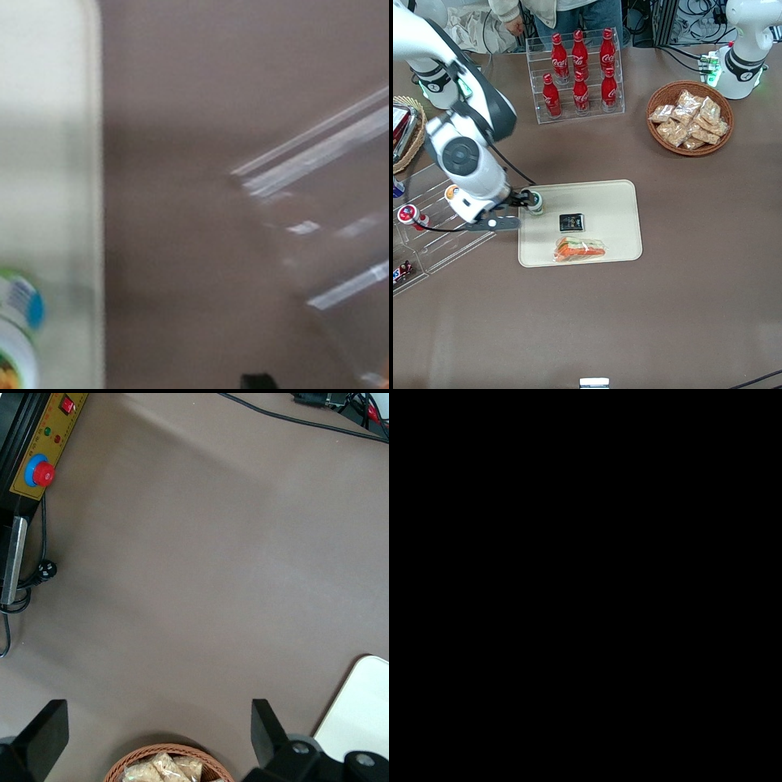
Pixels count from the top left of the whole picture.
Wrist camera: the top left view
The distance from the camera to the spot at pixel (196, 7) comes out to 32.4 centimeters.
The spot at pixel (267, 106) appears at a camera distance of 34.3 centimeters.
The spot at pixel (333, 246) is at a depth of 36.8 centimeters.
